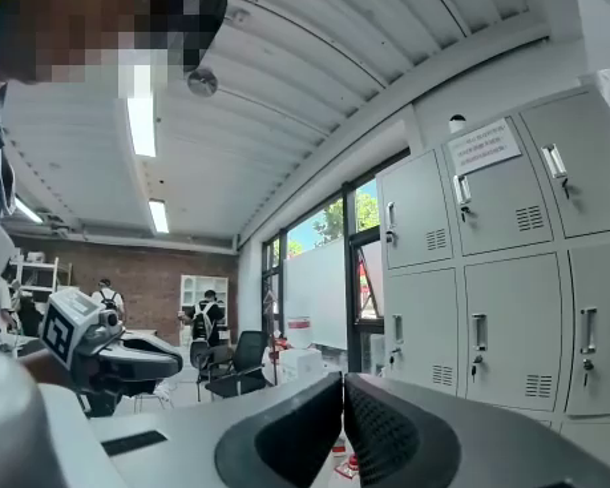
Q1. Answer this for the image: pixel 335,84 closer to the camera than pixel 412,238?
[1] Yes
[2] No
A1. [2] No

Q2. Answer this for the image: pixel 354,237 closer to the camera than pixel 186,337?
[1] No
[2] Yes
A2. [2] Yes

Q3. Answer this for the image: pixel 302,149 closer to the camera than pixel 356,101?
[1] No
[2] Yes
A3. [1] No

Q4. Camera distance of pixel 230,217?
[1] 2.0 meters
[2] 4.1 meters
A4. [2] 4.1 meters

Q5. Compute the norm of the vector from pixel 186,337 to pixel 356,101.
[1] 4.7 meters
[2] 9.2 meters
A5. [1] 4.7 meters

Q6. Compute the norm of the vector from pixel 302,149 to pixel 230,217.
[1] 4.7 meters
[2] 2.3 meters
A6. [2] 2.3 meters

